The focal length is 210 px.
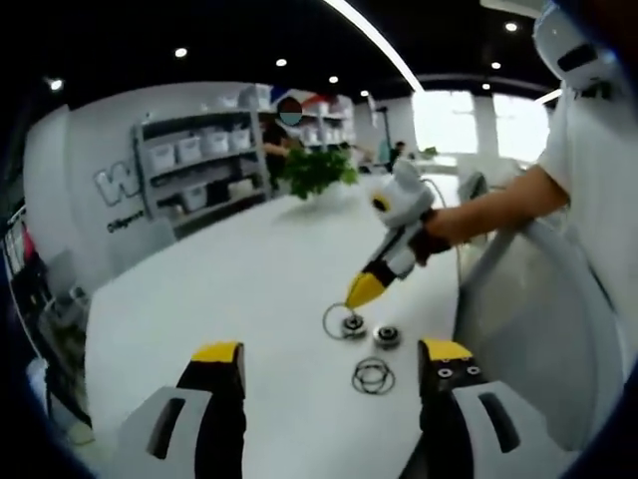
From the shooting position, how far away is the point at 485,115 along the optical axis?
313.7 centimetres

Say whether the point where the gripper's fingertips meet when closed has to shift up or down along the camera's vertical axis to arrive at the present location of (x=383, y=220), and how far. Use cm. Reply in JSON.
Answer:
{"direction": "up", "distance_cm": 9.3}

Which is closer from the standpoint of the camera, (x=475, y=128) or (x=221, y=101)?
(x=221, y=101)

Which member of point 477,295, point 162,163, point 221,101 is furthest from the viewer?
point 221,101

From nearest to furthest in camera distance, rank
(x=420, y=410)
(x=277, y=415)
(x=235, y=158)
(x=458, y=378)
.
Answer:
(x=458, y=378) → (x=420, y=410) → (x=277, y=415) → (x=235, y=158)

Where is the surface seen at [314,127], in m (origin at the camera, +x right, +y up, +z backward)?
(-0.206, 2.104, -3.383)

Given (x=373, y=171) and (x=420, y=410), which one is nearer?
(x=420, y=410)

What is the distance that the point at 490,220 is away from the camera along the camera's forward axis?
24.0 cm

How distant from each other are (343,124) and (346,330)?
4.576m

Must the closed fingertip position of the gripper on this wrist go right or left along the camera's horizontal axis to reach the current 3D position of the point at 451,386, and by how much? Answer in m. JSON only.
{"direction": "right", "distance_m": 0.045}

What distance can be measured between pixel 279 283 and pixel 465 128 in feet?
17.469

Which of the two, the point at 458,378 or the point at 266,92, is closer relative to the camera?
the point at 458,378

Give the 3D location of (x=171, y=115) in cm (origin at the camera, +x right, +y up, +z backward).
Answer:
(-147.5, 124.0, -133.8)

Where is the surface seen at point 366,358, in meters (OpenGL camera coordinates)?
(0.057, -0.161, -0.265)

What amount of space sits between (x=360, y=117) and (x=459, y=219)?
17.728 ft

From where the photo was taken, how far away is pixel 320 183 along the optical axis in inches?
35.13

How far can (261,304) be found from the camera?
0.409m

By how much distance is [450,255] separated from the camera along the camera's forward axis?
1.544 ft

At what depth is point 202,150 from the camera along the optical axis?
1.828m

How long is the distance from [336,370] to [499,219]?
1.061 feet

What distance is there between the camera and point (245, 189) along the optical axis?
8.194ft

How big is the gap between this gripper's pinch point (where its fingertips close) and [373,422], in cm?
16.5

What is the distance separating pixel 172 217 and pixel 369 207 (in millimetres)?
1977

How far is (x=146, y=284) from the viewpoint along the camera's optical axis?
53.4 centimetres

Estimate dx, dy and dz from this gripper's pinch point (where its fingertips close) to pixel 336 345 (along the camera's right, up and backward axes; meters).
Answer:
(0.012, -0.094, -0.181)

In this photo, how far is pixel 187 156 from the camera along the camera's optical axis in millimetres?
1632

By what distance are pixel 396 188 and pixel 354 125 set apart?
5426 millimetres
